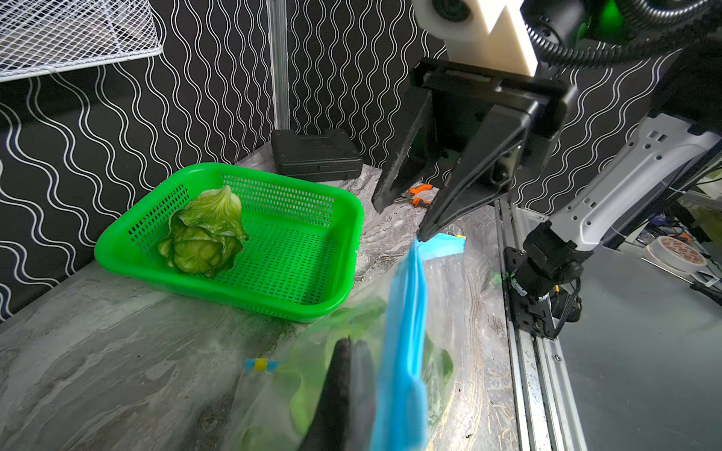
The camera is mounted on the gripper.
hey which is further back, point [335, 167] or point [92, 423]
It's point [335, 167].
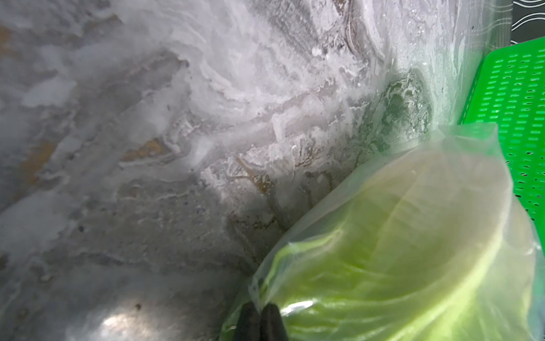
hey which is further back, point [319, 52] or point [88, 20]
It's point [319, 52].
